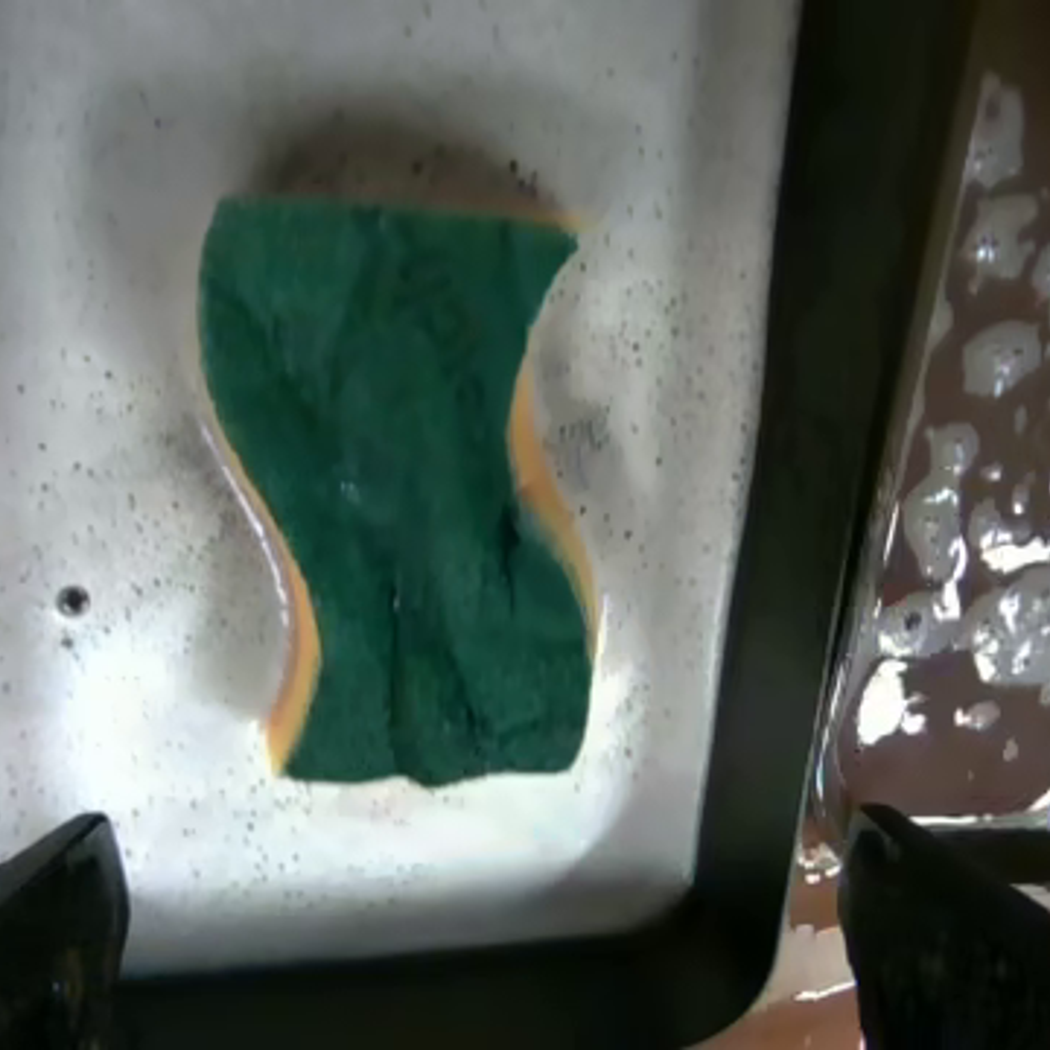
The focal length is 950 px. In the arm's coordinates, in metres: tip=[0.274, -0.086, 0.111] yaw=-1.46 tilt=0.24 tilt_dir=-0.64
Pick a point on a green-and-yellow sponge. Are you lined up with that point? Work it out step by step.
Green-and-yellow sponge: at (403, 497)
Spot straight below the gripper: (414, 571)
Error right in the image ≈ -0.001 m
Error up in the image ≈ 0.015 m
Image right, in the arm's axes = (cos(yaw), sin(yaw)) = (cos(-1.46), sin(-1.46)) = (0.111, -0.994)
Image up, in the arm's axes = (-sin(yaw), cos(yaw)) = (0.994, 0.111)
Move = error right · image right + error up · image up = -0.001 · (0.111, -0.994) + 0.015 · (0.994, 0.111) = (0.015, 0.003) m
Goal = tip + move = (0.274, -0.086) + (0.015, 0.003) = (0.289, -0.083) m
Length of the move = √(0.015² + 0.003²) = 0.015 m
Lined up (within 0.02 m)? 0.015 < 0.02, so yes
